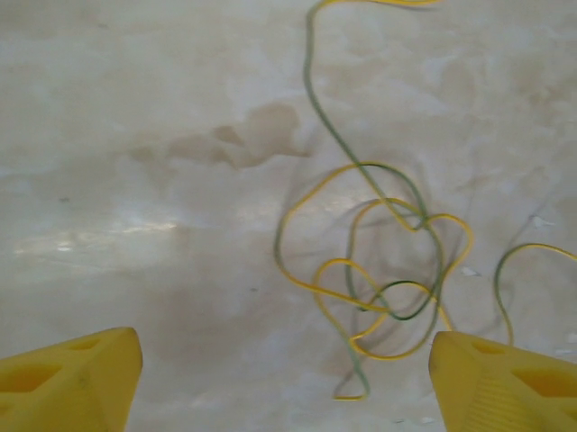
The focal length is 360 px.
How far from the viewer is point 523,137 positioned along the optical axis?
0.627ft

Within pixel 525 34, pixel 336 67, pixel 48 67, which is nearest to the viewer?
pixel 48 67

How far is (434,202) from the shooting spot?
0.593 ft

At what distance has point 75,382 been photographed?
0.067 meters

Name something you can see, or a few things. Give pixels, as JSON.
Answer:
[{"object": "yellow-green cable", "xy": [410, 220]}]

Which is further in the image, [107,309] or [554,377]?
[107,309]

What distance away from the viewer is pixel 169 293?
154mm

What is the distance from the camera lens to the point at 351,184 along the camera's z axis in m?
0.171

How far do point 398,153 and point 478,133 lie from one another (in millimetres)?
48

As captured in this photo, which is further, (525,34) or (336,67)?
(525,34)

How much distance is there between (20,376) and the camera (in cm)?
7.1

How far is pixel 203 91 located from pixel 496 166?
15.5 centimetres

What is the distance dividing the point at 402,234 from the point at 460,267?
38 millimetres

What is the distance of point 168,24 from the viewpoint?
0.494ft

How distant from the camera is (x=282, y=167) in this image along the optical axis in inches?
6.43

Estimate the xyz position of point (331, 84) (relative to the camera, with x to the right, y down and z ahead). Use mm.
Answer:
(23, -64, 167)

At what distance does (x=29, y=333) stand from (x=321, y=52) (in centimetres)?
17.6

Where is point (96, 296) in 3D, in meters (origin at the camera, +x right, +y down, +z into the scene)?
(-0.078, 0.033, 0.148)
